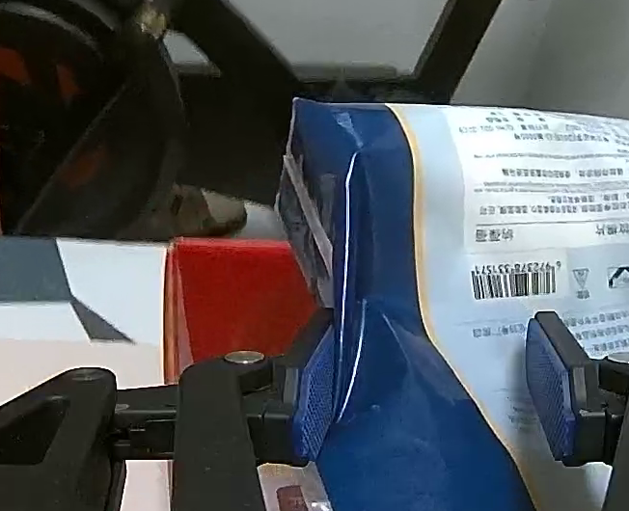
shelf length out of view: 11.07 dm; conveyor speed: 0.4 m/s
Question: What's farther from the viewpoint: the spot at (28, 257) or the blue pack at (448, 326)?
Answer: That's the spot at (28, 257).

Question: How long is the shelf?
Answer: 11.07 dm

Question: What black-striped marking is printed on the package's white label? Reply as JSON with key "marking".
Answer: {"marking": "barcode"}

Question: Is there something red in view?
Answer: Yes, there is a red item in view.

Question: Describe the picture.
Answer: A black two-fingered gripper with blue pads is around a blue and white package, with a red box-like item and a white and grey surface to the left and dark equipment behind.

